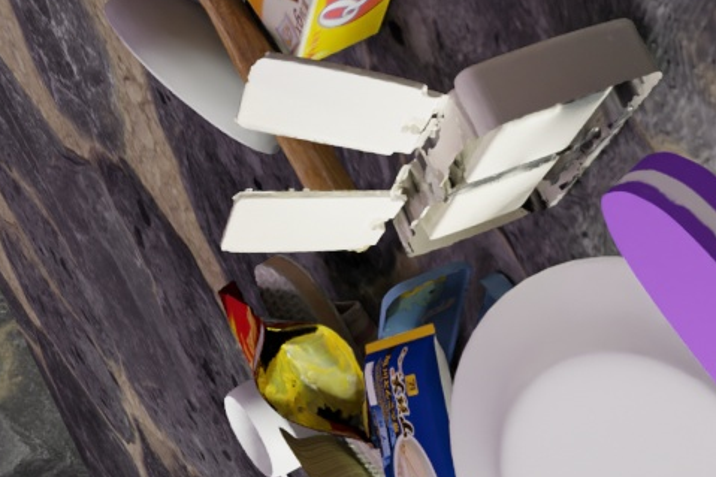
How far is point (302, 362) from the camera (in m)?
0.956
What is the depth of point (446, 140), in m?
0.599
